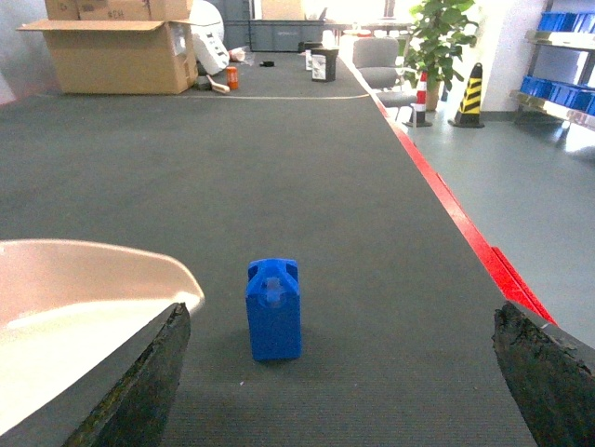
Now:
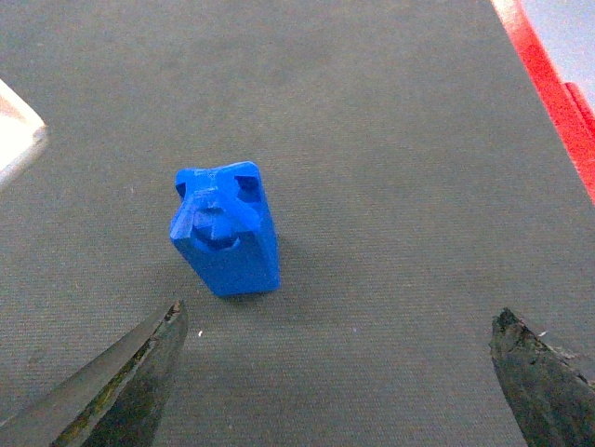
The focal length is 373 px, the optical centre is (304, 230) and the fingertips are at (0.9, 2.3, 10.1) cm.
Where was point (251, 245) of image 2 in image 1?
[293, 306]
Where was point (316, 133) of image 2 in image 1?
[325, 266]
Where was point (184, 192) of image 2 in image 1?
[253, 272]
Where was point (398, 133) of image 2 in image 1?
[382, 269]
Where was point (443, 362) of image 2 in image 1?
[420, 408]
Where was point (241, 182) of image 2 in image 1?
[287, 269]
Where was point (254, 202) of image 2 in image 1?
[296, 280]
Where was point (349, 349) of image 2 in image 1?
[350, 397]
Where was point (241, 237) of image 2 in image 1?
[288, 297]
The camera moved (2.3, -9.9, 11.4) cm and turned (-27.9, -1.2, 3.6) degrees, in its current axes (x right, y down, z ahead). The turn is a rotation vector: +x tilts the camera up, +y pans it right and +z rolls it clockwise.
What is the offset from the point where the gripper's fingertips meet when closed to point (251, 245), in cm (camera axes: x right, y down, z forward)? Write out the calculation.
Match in image 1: (293, 306)
Lens distortion: small
With the camera's turn undone = (293, 306) rotated by (27.9, 1.2, -3.6) degrees = (300, 121)
Parallax in y = 121 - 245 = -124 px
Pixels from centre = 121 - 230 = -109 px
Depth = (focal length * move down - pixels from centre * move ahead) / parallax = (373 * (-9.9) - (-109) * 11.4) / (-124) = (-3692.7 - (-1242.6)) / (-124) = -2450.1 / (-124) = 19.8 cm
Right of the camera = (x - centre x) * depth / focal length = (251 - 304) * 19.8 / 373 = -2.8 cm
Down from the camera = (y - centre y) * depth / focal length = (245 - 230) * 19.8 / 373 = 0.8 cm
From the fingertips = (right, down, depth) - fingertips = (-2.8, 0.8, 19.8) - (0.9, 2.3, 10.1) = (-3.7, -1.5, 9.7) cm
Between the fingers? no
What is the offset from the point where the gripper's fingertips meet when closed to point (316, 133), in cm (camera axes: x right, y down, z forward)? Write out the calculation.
Match in image 1: (325, 266)
Lens distortion: small
With the camera's turn undone = (325, 266) rotated by (27.9, 1.2, -3.6) degrees = (331, 75)
Parallax in y = 75 - 133 = -58 px
Pixels from centre = 75 - 230 = -155 px
Depth = (focal length * move down - pixels from centre * move ahead) / parallax = (373 * (-9.9) - (-155) * 11.4) / (-58) = (-3692.7 - (-1767)) / (-58) = -1925.7 / (-58) = 33.2 cm
Right of the camera = (x - centre x) * depth / focal length = (316 - 304) * 33.2 / 373 = 1.1 cm
Down from the camera = (y - centre y) * depth / focal length = (133 - 230) * 33.2 / 373 = -8.6 cm
From the fingertips = (right, down, depth) - fingertips = (1.1, -8.6, 33.2) - (0.9, 2.3, 10.1) = (0.2, -10.9, 23.1) cm
Between the fingers? no
